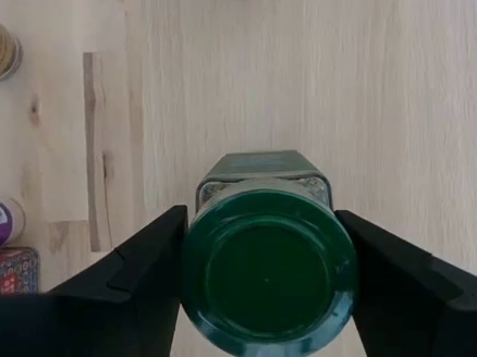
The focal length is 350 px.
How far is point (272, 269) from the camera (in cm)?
8.2
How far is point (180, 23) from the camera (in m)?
0.20
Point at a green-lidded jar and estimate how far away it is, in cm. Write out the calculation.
Location: (269, 268)
Edge pixels: (183, 253), (354, 253)
Apparent size = 354 - 183 = 171 px
True size ≈ 4.0 cm
Distance from the camera = focal length * true size / apparent size = 350 * 4.0 / 171 = 8.2 cm
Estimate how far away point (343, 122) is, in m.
0.20
